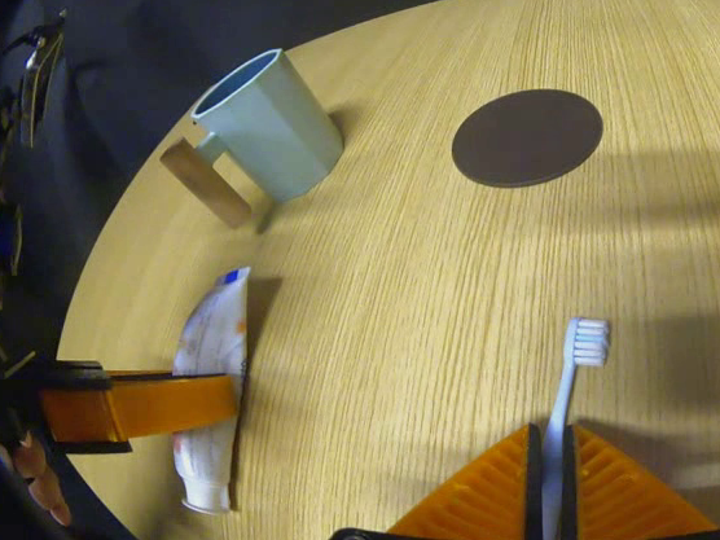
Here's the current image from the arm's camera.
Input: How far back from the lens is the spot at pixel (661,209)? Answer in millimetres.
Output: 138
Input: How far into the scene is the spot at pixel (475,380), counting from the camera? Answer in millimetres.
Output: 151
Input: Estimate the distance between the camera and the spot at pixel (416,407). Answer in millimetres.
Output: 159
Input: camera to the toothbrush located at (575,343) distance pls
Answer in millimetres.
Output: 130
Input: What's the camera's distance to the spot at pixel (509,175)? Answer in millimetres.
Output: 191
Input: distance camera the spot at pixel (685,27)
Answer in millimetres.
Output: 183
